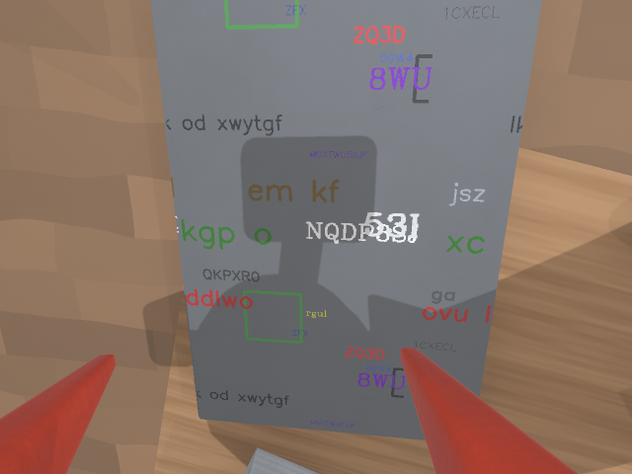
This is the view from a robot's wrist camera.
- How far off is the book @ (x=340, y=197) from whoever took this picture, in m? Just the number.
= 0.193
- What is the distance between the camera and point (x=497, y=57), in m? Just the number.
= 0.169
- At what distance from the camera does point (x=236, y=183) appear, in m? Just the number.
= 0.195
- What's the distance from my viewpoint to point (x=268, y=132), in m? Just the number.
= 0.186
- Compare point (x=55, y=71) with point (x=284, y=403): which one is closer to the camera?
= point (x=55, y=71)
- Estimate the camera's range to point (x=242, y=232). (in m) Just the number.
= 0.203
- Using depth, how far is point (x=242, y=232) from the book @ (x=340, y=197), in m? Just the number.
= 0.042
